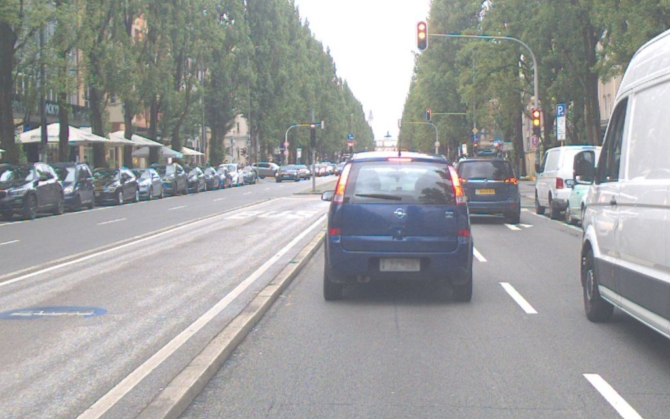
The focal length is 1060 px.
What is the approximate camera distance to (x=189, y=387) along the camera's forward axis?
677 cm

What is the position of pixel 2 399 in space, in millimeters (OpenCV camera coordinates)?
(-1963, 1073, 6484)

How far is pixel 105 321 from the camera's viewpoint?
375 inches

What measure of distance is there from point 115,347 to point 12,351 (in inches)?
28.8

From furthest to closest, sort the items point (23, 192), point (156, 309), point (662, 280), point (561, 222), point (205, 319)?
1. point (23, 192)
2. point (561, 222)
3. point (156, 309)
4. point (205, 319)
5. point (662, 280)

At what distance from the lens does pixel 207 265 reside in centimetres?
1455

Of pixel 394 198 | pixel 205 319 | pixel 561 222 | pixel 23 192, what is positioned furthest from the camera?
pixel 23 192

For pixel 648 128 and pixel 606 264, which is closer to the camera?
pixel 648 128

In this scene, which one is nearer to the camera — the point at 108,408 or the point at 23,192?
the point at 108,408

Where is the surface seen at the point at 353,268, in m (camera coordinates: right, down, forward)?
(0.21, 0.61, 11.41)

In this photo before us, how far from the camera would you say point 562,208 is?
95.0ft

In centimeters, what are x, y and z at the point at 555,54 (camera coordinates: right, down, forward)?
(1062, -712, 5005)

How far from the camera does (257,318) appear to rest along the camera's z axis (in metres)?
9.86

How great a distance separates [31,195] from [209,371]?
26114mm

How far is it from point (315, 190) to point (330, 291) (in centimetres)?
3928

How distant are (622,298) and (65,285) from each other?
21.1ft

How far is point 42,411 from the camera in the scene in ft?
20.3

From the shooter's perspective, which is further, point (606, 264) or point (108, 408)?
point (606, 264)

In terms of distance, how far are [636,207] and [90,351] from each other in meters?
4.42

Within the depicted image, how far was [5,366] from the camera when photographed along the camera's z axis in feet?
24.1

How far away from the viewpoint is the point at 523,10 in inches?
2251

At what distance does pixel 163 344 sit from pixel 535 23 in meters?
45.9

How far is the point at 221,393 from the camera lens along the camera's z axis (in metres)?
7.09
